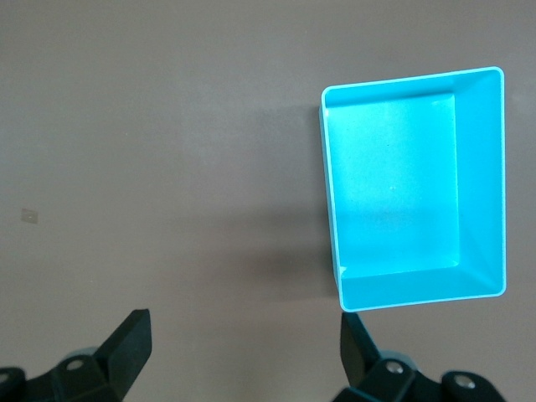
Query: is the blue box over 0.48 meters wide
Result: no
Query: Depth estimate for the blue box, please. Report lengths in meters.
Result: 0.533
